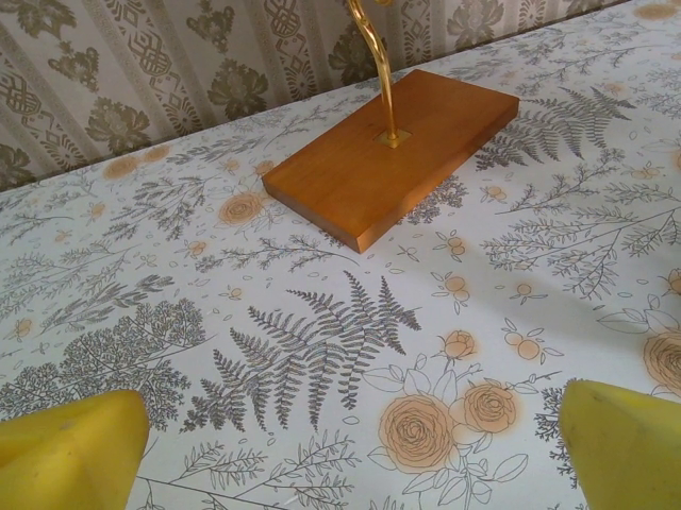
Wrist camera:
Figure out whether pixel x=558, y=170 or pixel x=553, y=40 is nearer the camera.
pixel x=558, y=170

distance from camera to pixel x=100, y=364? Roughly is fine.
29cm

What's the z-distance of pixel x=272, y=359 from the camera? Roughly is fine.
27cm

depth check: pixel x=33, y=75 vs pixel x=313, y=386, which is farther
pixel x=33, y=75

